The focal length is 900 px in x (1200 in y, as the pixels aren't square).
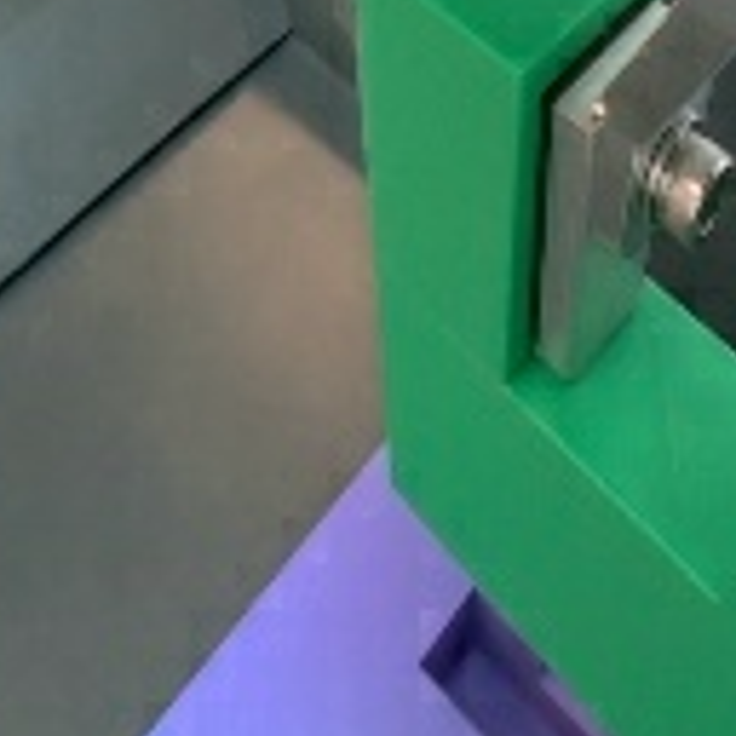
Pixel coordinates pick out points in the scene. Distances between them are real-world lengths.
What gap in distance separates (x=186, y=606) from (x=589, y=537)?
0.308 m

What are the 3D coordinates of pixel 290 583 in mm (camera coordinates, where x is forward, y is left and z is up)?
(366, 31, -66)

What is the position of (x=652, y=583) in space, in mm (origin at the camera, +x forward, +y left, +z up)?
(139, -46, -26)

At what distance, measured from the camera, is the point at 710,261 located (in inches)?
17.17

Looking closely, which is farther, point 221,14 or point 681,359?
point 221,14

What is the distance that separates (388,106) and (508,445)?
0.160ft

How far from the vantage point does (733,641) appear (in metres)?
0.130

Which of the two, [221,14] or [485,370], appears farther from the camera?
[221,14]

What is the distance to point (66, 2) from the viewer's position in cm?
53.4

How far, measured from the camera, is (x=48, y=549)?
0.444m

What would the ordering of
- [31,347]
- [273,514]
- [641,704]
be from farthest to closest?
[31,347]
[273,514]
[641,704]

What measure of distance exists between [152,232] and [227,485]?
0.454 ft

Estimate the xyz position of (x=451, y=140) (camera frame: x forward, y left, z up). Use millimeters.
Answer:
(129, -12, 24)

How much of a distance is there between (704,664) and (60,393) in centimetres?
40.7

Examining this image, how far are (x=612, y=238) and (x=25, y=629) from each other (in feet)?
1.228

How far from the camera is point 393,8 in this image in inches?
4.96

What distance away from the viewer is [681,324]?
15.1 cm

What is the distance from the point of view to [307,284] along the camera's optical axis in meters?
0.504

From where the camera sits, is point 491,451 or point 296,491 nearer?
point 491,451

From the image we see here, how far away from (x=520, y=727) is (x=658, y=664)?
0.234 metres

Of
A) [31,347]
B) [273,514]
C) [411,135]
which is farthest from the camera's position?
[31,347]

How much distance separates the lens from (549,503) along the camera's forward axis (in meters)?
0.153

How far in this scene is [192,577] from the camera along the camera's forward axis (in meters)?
0.431
